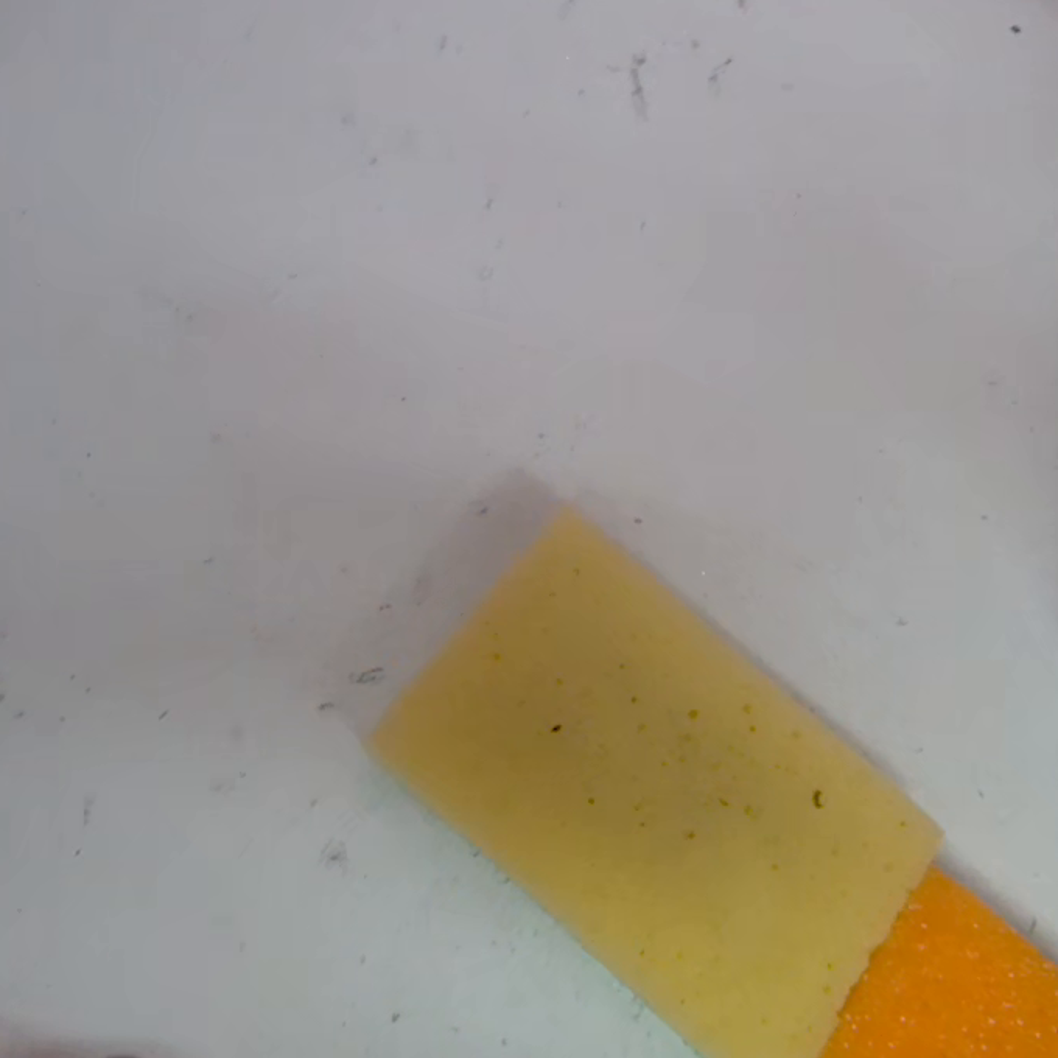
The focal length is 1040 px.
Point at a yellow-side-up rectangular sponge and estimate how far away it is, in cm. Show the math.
Position in the image: (610, 752)
Opposite edges: (465, 624), (858, 976)
Apparent span = √((858 - 465)² + (976 - 624)²) = 528 px
Real span ≈ 11.3 cm
Depth = focal length · real span / apparent span = 1040 · 11.3 / 528 = 22.3 cm
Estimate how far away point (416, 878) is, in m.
0.234
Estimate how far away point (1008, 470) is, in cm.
29.9
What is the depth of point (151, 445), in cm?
25.5
